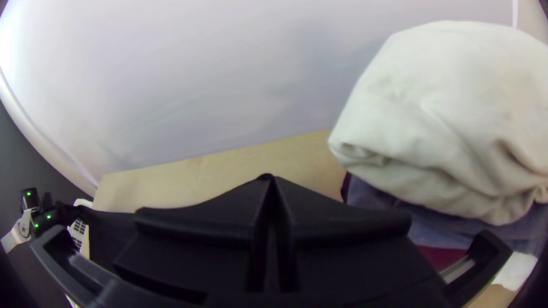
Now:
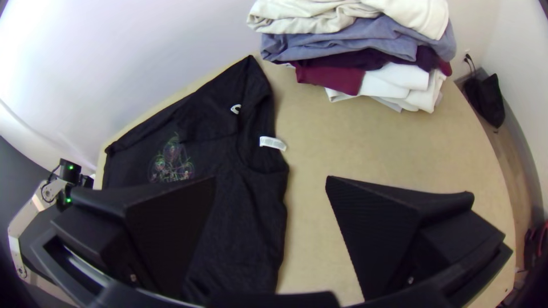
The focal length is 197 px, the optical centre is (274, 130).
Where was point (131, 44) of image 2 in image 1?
[130, 79]
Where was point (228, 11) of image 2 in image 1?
[273, 56]
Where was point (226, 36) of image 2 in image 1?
[265, 94]
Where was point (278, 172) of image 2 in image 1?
out of view
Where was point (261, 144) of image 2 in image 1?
out of view
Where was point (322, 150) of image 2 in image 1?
out of view
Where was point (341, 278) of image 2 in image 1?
out of view
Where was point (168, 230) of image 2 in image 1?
on the gripper
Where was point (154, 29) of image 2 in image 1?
[158, 64]
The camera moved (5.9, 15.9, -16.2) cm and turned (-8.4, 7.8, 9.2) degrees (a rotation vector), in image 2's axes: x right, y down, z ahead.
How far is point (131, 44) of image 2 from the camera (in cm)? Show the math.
In image 1: (130, 79)
Lens distortion: too large to triangulate
Depth ≈ 42.8 cm
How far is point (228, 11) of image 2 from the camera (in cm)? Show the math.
In image 1: (273, 56)
Lens distortion: too large to triangulate
Depth ≈ 44.7 cm
